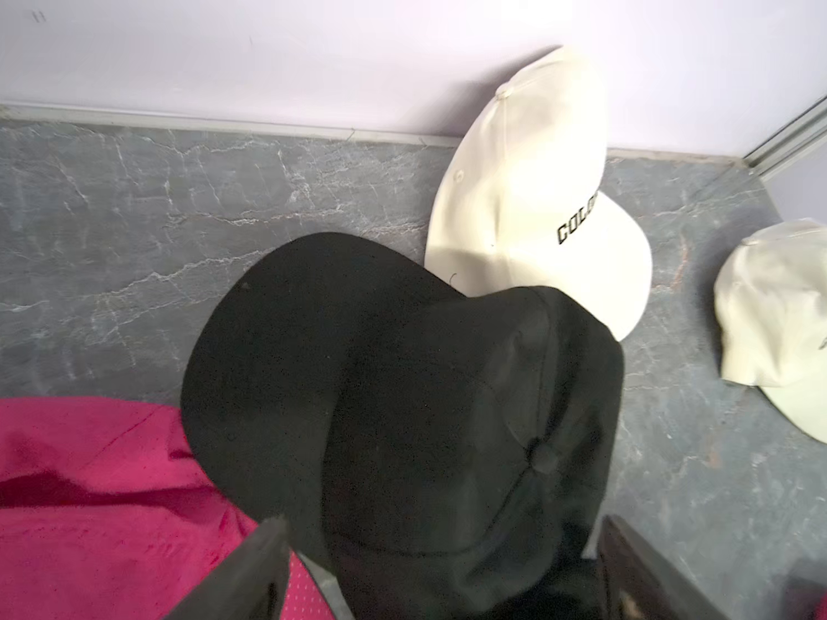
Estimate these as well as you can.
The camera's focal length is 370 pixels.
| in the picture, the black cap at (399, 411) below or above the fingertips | above |
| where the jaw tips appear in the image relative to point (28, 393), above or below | below |
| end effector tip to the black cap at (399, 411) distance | 9 cm |
